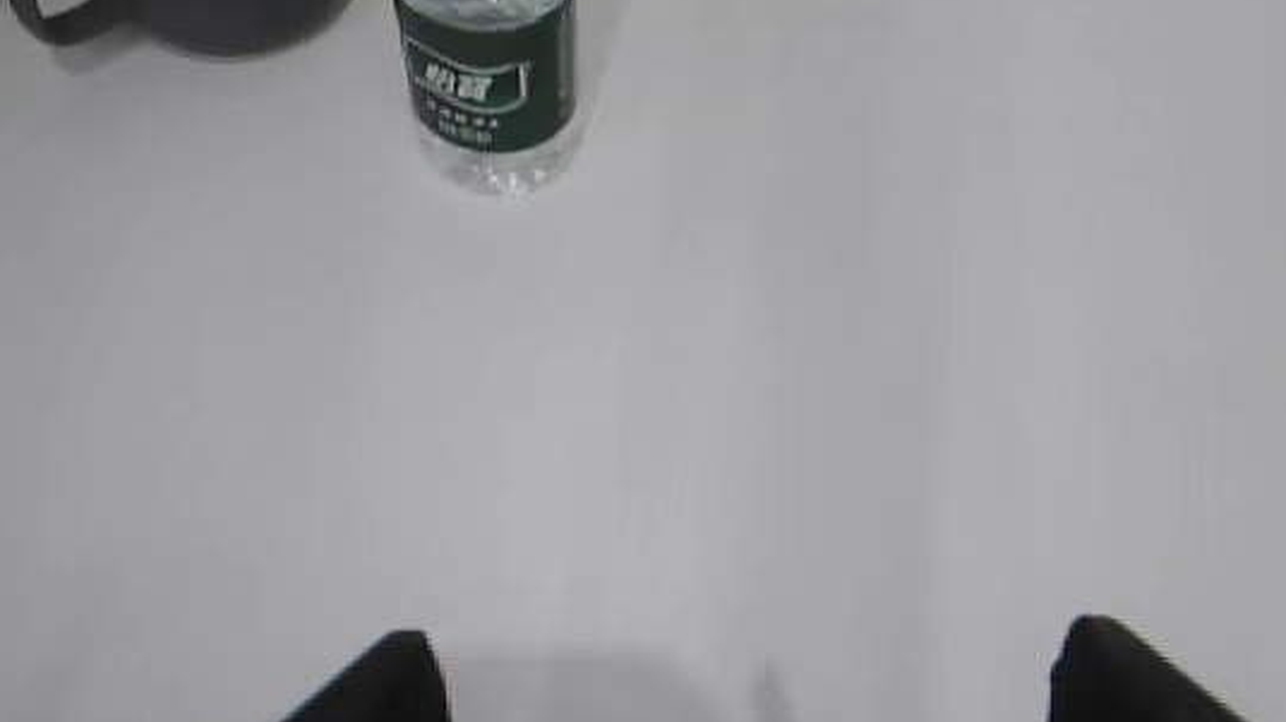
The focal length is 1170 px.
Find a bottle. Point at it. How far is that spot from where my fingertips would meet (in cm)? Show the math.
Where the fingertips would meet: pixel (759, 721), depth ≈ 12.1 cm
Bottle: pixel (485, 8), depth ≈ 33.9 cm
Ahead = object depth - fingertip depth = 33.9 - 12.1 = 21.8 cm
Right of the fingertips ≈ -8.0 cm
Down from the fingertips ≈ -15.9 cm
Straight-line distance = √(ahead² + right² + down²) = √(21.8² + (-8.0)² + (-15.9)²) = 28.1 cm
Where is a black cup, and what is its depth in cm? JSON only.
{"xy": [224, 1], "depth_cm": 39.8}
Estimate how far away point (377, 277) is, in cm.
38.2
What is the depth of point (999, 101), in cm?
44.8
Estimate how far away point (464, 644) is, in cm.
32.0
